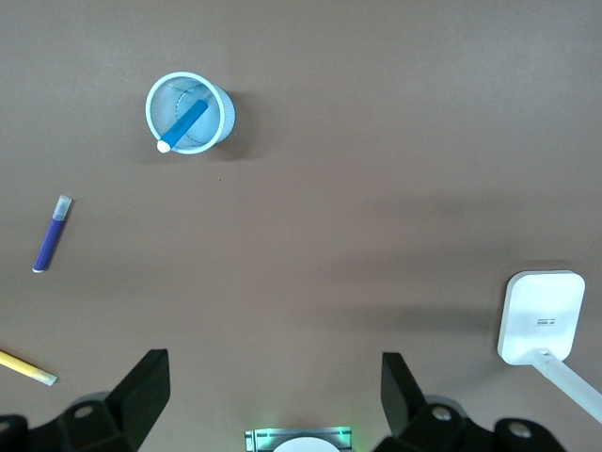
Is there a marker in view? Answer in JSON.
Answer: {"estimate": true}
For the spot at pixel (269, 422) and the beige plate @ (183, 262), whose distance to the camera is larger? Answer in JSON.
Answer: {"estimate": null}
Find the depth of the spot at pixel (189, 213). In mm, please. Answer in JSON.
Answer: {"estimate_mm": 547}
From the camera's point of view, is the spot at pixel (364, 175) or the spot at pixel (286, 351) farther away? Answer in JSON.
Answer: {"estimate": "spot at pixel (286, 351)"}
